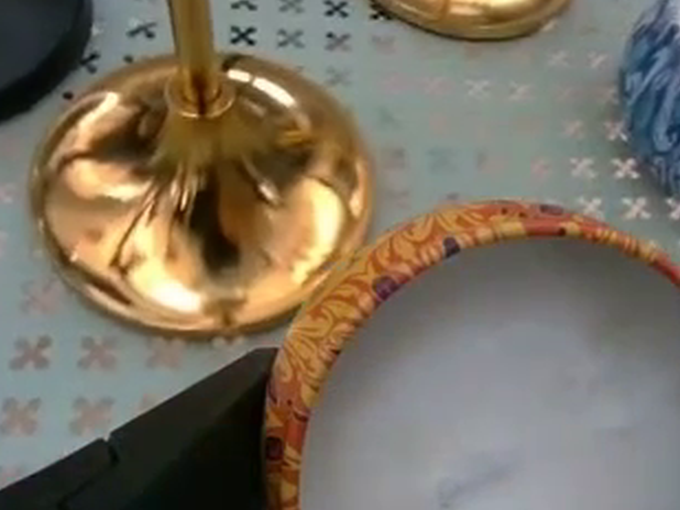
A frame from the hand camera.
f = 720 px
The candle seen at x=507, y=420 — depth? Roughly is fine. Tell me briefly.
=> Depth: 9 cm.
Let me know the depth of pixel x=430, y=372. Roughly is fine. Tell me briefly.
=> Around 9 cm.
Estimate the camera's range to pixel x=450, y=359. Roughly is fine. Tell me briefly.
=> Around 9 cm.
Find which of pixel x=472, y=350 and pixel x=67, y=126 lies farther from the camera. Tell me briefly.
=> Pixel x=67, y=126, it's more distant.
How far would I have to move to get from pixel x=450, y=359 to the candle seen at x=507, y=420 in a straight line? Roughly is fine. Tell me briefly.
=> About 1 cm.
Please tell me the depth of pixel x=392, y=75 as seen from the camera. Roughly is fine. Tell me briefly.
=> Around 18 cm.
Estimate the distance that separates pixel x=599, y=425 and pixel x=597, y=82. Roughly is fine. Tell me briefly.
=> It comes to 13 cm.
How far away from the viewer does pixel x=597, y=82 sit? Roughly is fine. Tell me briefly.
=> Estimated at 19 cm.
